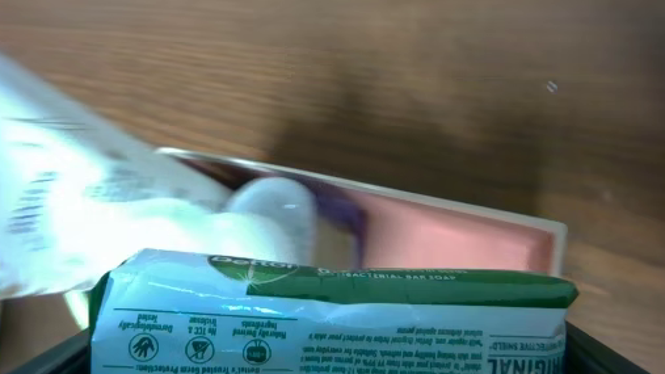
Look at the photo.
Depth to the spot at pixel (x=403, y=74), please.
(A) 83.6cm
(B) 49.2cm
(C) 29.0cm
(C) 29.0cm
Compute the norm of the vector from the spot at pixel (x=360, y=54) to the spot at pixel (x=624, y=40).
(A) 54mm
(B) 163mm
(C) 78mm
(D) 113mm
(B) 163mm
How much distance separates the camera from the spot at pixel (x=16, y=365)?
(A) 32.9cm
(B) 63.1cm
(A) 32.9cm
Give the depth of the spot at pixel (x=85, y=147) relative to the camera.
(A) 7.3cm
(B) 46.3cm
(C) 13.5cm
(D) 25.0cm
(C) 13.5cm
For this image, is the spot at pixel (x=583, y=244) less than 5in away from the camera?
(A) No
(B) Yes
(A) No
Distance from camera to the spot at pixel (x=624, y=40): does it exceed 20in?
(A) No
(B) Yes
(A) No
